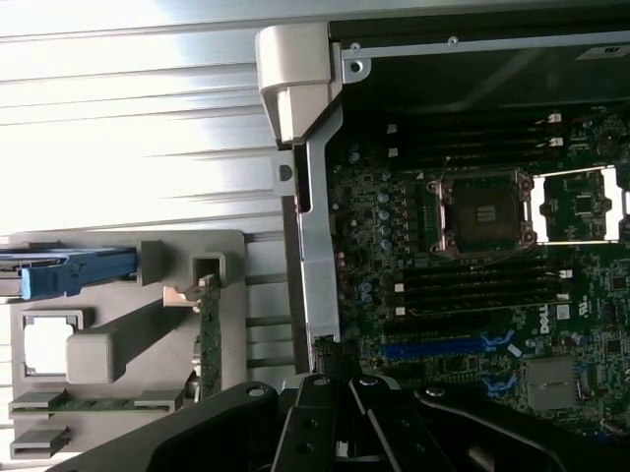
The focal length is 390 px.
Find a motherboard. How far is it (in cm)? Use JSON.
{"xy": [479, 228], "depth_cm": 34.6}
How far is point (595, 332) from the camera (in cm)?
35.3
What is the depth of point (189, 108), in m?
0.359
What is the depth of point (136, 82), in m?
0.359
